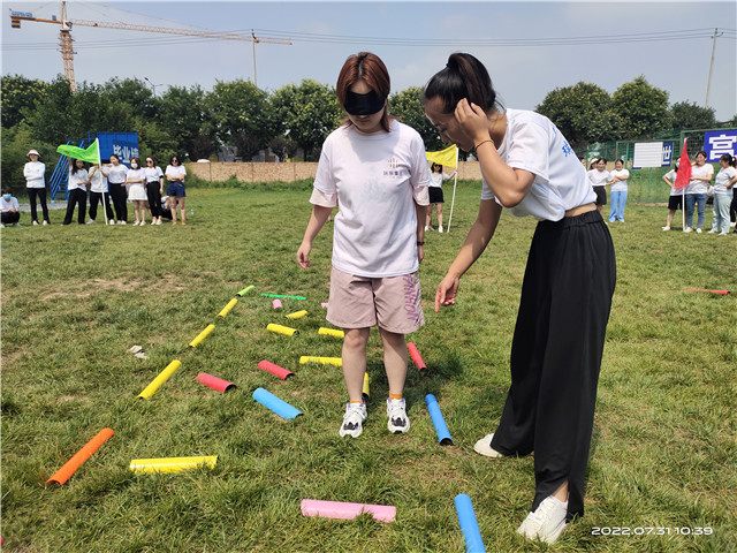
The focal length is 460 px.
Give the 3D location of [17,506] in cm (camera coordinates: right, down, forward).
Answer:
(-181, 118, 235)

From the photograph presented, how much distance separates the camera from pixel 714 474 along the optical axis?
2.60m

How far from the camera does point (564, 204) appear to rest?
2.06 metres

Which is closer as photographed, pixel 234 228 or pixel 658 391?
pixel 658 391

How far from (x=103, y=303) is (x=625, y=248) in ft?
31.8

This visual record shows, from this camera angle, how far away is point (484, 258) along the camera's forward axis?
868cm

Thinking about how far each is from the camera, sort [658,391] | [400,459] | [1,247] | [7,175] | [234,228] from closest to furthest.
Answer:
[400,459] < [658,391] < [1,247] < [234,228] < [7,175]

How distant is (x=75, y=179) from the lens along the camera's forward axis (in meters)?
13.6

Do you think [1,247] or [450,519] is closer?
[450,519]

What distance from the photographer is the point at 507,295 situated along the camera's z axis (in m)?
6.24

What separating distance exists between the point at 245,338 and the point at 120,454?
204 centimetres

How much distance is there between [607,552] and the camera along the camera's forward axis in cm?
209

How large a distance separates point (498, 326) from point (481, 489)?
2.72m

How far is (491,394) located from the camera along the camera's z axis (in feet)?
11.5

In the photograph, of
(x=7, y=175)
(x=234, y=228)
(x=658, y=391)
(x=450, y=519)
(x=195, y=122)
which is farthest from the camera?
(x=195, y=122)

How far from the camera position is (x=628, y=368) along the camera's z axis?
3.94m

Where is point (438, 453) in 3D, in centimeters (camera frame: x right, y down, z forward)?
(43, 110, 283)

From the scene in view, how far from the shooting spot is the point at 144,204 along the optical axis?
1387 cm

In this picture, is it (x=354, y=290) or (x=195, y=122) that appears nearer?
(x=354, y=290)

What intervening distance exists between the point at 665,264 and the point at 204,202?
2062 centimetres

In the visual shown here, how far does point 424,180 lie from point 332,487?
190cm

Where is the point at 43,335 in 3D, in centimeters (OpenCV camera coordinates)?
(-334, 61, 468)

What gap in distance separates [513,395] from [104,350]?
12.4ft
